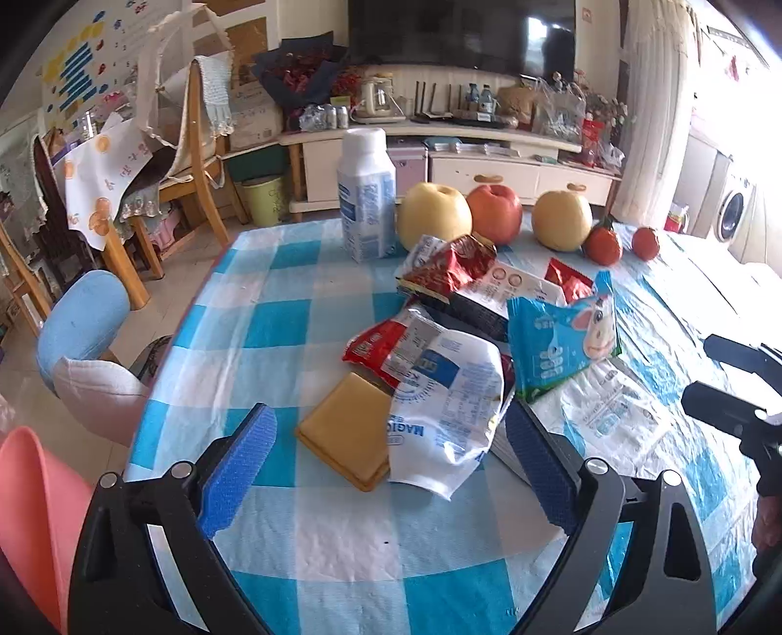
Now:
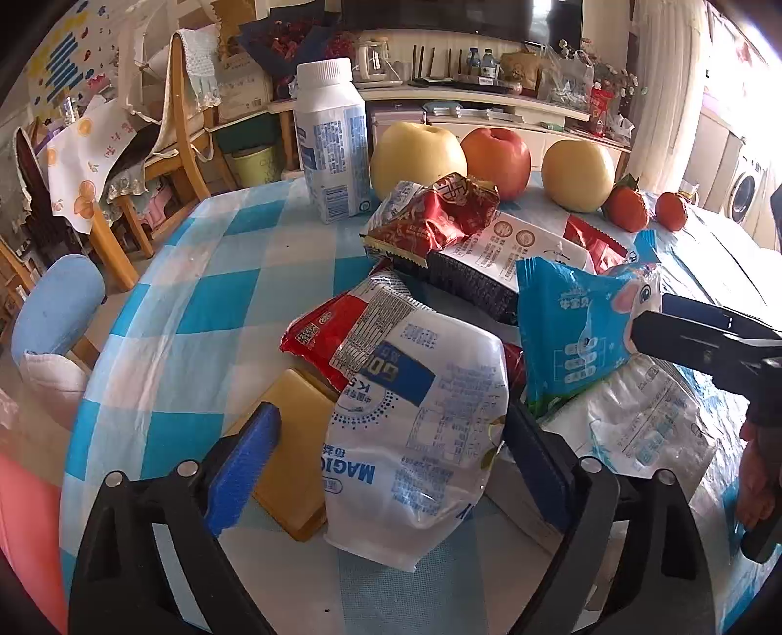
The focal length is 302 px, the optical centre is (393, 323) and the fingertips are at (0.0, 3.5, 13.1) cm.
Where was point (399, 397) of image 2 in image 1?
[437, 383]
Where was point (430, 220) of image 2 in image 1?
[450, 270]
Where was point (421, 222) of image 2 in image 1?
[444, 272]
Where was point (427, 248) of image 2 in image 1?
[449, 290]
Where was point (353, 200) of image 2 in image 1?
[382, 245]
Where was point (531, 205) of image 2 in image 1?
[522, 248]
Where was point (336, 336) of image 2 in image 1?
[385, 349]
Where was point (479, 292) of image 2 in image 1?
[482, 320]
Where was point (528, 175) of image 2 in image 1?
[519, 224]
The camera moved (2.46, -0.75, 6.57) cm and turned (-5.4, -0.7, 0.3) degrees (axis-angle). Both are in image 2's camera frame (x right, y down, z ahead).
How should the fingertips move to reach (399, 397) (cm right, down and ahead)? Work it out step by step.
Same point in image 1: (437, 383)
Lens distortion: small
With the camera's turn undone = (437, 383) rotated by (5.4, 0.7, -0.3) degrees = (440, 354)
Shift in y = 354 − 397 = -43 px
Pixels from centre = 354 − 323 = 31 px
Depth = (focal length × move down − pixels from centre × move ahead) ÷ shift = (302 × (-0.75) − 31 × 6.57) ÷ (-43) = (-226.5 − 203.67) ÷ (-43) = -430.17 ÷ (-43) = 10.0 cm
Right of the camera = (x − centre x) × depth ÷ focal length = (399 − 393) × 10.0 ÷ 302 = 0.2 cm
Down from the camera = (y − centre y) × depth ÷ focal length = (397 − 323) × 10.0 ÷ 302 = 2.5 cm
Offset = (right, down, depth) − fingertips = (0.2, 2.5, 10.0) − (0.0, 3.5, 13.1) = (0.2, -1.0, -3.1) cm
Between the fingers? maybe
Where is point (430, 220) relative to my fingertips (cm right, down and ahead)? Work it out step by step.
Same point in image 1: (450, 270)
Lens distortion: small
With the camera's turn undone = (450, 270) rotated by (5.4, 0.7, -0.3) degrees = (455, 240)
Shift in x = 455 − 430 = 25 px
Pixels from centre = 455 − 393 = 62 px
Depth = (focal length × move right − pixels from centre × move ahead) ÷ shift = (302 × 2.46 − 62 × 6.57) ÷ 25 = (742.92 − 407.34) ÷ 25 = 335.58 ÷ 25 = 13.4 cm
Right of the camera ≈ 1.7 cm
Down from the camera ≈ -4.8 cm
Offset = (right, down, depth) − fingertips = (1.7, -4.8, 13.4) − (0.0, 3.5, 13.1) = (1.7, -8.3, 0.3) cm
Between the fingers? no
